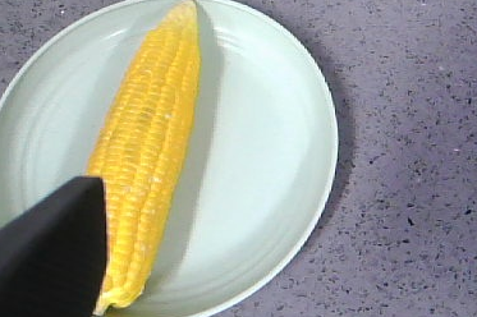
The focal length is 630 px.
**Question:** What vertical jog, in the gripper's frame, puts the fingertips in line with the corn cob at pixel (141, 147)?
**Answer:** 8.5 cm down

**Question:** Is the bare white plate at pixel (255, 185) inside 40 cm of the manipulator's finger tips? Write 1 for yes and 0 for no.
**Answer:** 1

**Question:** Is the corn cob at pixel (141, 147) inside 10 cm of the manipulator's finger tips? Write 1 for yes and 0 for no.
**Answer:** 0

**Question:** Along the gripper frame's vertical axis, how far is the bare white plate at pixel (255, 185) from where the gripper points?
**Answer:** 12.2 cm down

